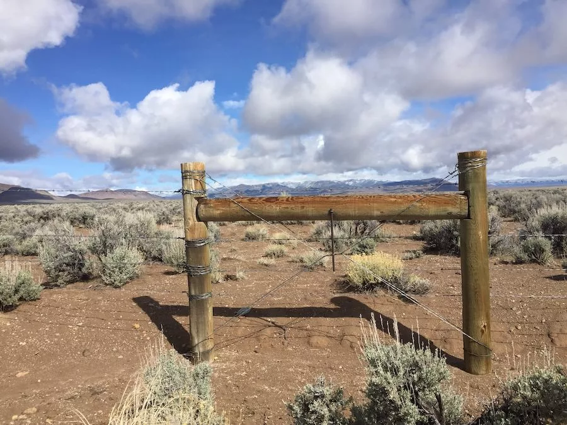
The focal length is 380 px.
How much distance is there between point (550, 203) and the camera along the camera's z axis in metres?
16.2

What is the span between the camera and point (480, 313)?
4.08m

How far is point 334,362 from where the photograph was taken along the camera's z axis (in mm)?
4539

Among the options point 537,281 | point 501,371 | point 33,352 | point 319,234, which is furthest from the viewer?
point 319,234

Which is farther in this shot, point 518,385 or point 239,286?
point 239,286

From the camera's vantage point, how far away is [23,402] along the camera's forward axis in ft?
12.1

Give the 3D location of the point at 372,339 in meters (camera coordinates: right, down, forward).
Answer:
(0.89, 1.28, 3.86)

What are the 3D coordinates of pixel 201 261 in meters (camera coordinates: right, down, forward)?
(-0.97, 0.58, 4.55)

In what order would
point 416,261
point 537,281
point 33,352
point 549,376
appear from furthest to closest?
point 416,261
point 537,281
point 33,352
point 549,376

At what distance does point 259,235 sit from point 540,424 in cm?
1350

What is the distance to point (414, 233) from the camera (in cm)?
1491

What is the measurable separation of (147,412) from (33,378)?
2.53m

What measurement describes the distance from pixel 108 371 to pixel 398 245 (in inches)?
393

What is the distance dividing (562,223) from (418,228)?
5.73 meters

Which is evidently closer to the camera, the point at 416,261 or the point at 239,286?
the point at 239,286

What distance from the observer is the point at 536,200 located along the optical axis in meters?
18.4

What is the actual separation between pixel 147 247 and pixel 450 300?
24.4ft

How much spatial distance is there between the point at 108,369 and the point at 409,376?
3.55 m

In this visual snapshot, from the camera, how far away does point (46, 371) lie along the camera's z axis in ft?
15.1

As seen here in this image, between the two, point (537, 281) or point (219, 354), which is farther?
point (537, 281)

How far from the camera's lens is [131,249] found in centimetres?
895

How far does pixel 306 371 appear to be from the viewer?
432 cm

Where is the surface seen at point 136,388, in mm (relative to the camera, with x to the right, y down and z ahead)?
(-1145, 1373, 2992)
